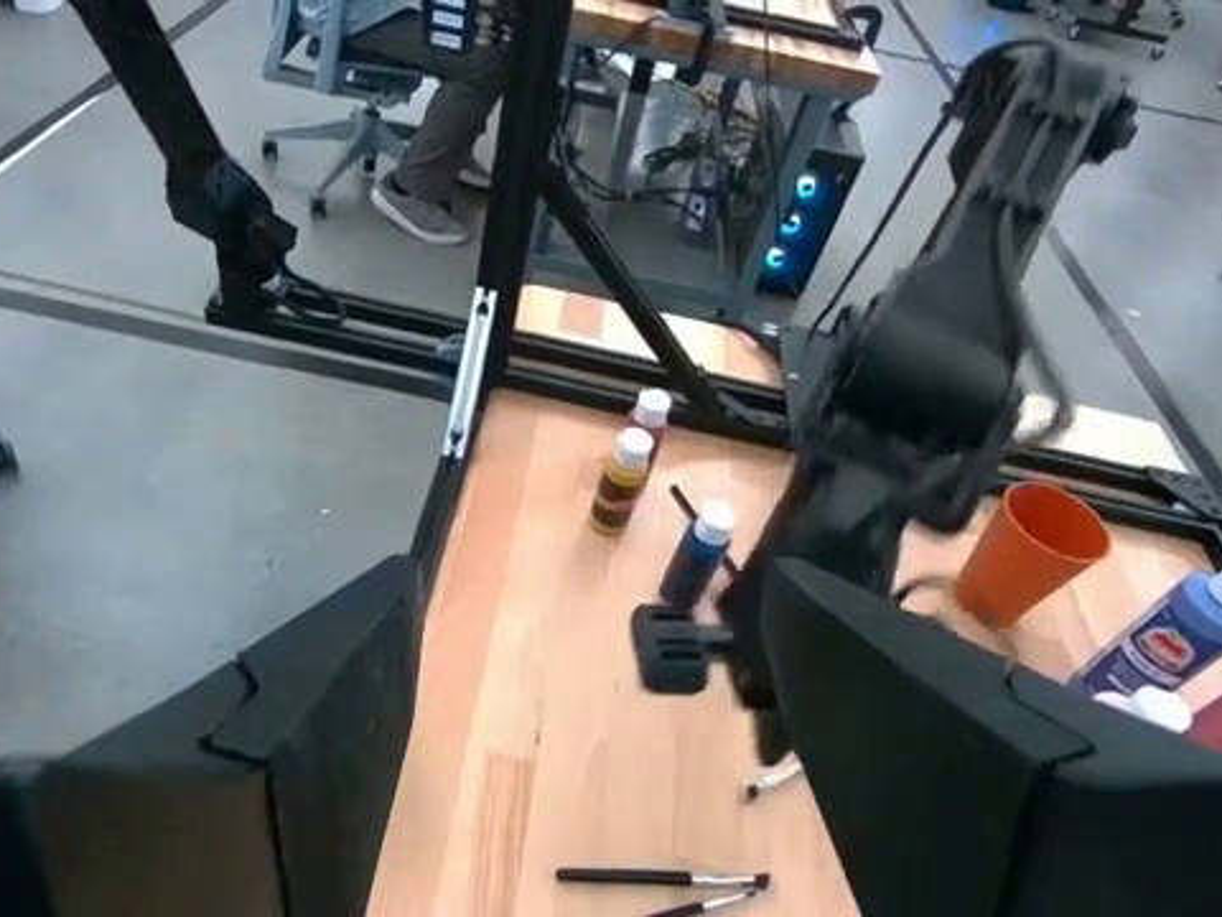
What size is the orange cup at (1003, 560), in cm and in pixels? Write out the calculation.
Real size ≈ 12.1 cm
Edges: (958, 595), (1083, 502)
Size in the image = √((1083 - 958)² + (595 - 502)²) = 156 px
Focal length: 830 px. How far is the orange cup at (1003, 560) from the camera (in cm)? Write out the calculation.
Distance = focal length × real size / size in the image = 830 × 12.1 / 156 = 64.4 cm
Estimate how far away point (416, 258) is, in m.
2.469
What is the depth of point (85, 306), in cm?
208.9
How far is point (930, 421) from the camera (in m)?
0.353
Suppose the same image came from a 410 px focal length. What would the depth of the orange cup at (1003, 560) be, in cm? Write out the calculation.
Distance = focal length × real size / size in the image = 410 × 12.1 / 156 = 31.8 cm
